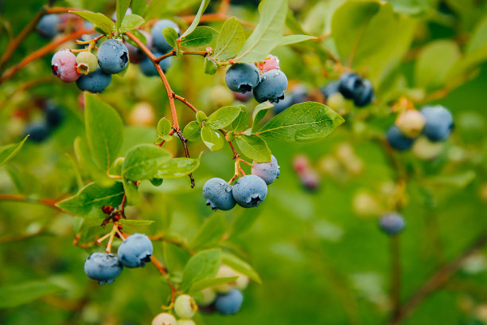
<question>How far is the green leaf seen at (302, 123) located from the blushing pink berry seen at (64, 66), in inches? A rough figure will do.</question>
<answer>4 in</answer>
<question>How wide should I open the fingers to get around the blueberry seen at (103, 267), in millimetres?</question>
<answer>My estimate is 16 mm.</answer>
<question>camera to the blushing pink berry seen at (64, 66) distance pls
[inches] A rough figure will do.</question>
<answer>11 in from the camera.</answer>
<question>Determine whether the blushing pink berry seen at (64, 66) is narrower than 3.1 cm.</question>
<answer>yes</answer>
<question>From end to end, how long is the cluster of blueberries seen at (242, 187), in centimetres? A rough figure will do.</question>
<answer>That's around 3 cm.</answer>
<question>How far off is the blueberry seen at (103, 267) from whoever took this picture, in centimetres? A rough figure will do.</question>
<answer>Depth: 28 cm.</answer>
